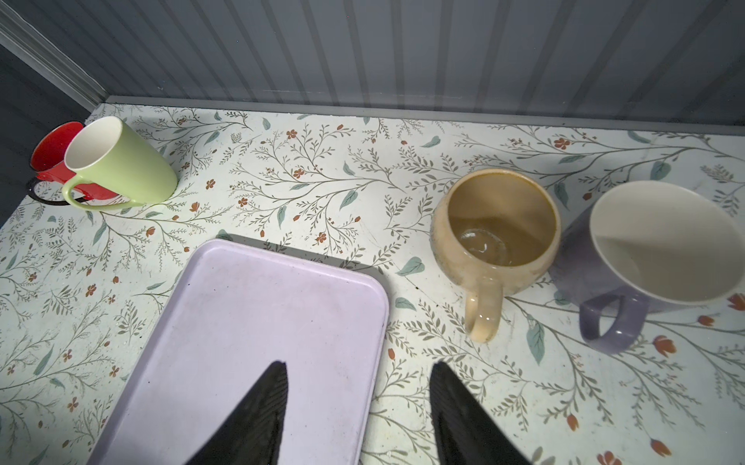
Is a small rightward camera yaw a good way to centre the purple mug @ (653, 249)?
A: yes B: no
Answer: A
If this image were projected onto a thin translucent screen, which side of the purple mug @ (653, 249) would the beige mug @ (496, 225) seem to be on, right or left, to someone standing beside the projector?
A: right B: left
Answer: B
